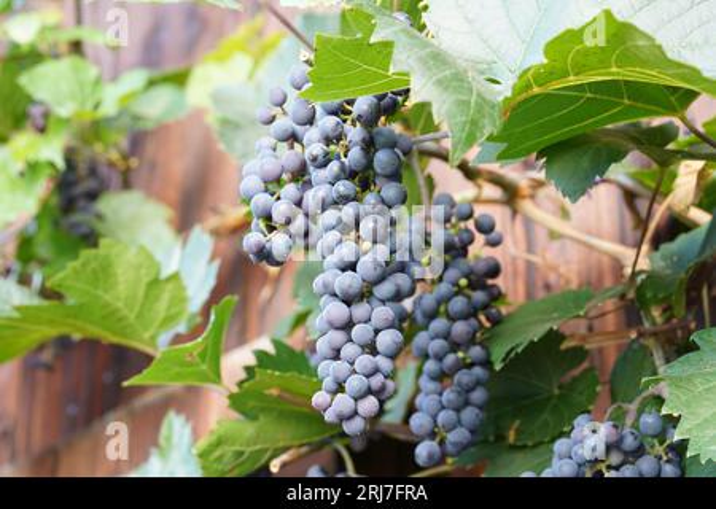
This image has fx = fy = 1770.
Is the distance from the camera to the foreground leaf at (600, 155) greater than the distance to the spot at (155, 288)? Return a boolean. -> false
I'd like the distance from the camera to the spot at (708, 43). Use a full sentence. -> The spot at (708, 43) has a depth from the camera of 0.865 m.
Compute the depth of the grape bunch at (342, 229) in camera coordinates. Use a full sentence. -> In this image, the depth of the grape bunch at (342, 229) is roughly 0.900 m.
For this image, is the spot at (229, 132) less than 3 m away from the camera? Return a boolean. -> true
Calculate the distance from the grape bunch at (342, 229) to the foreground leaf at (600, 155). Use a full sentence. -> The straight-line distance between the grape bunch at (342, 229) and the foreground leaf at (600, 155) is 0.154 m.
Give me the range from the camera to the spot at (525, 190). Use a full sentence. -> The spot at (525, 190) appears at a camera distance of 1.188 m.
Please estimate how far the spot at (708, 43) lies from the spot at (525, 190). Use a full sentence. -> A string stretched from the spot at (708, 43) to the spot at (525, 190) would measure 0.333 m.
